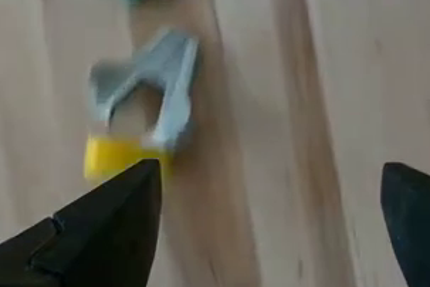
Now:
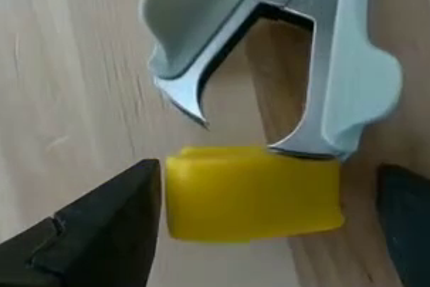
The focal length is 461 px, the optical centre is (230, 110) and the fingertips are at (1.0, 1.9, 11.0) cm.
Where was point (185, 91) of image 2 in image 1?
[106, 109]
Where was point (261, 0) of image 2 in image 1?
[144, 74]
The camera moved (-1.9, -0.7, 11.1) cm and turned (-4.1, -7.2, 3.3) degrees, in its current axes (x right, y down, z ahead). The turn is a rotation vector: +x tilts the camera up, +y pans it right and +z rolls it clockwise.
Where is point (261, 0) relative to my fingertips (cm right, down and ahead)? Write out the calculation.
In image 1: (144, 74)
Lens distortion: small
Without the rotation = (144, 74) rotated by (4.1, 7.2, -3.3) degrees = (200, 45)
Shift in x = 200 - 261 = -61 px
Pixels from centre = 200 - 230 = -30 px
Depth = (focal length * move right - pixels from centre * move ahead) / shift = (461 * (-1.9) - (-30) * 11.1) / (-61) = (-875.9 - (-333)) / (-61) = -542.9 / (-61) = 8.9 cm
Right of the camera = (x - centre x) * depth / focal length = (261 - 230) * 8.9 / 461 = 0.6 cm
Down from the camera = (y - centre y) * depth / focal length = (0 - 110) * 8.9 / 461 = -2.1 cm
Offset = (right, down, depth) - fingertips = (0.6, -2.1, 8.9) - (1.0, 1.9, 11.0) = (-0.4, -4.0, -2.1) cm
Between the fingers? no
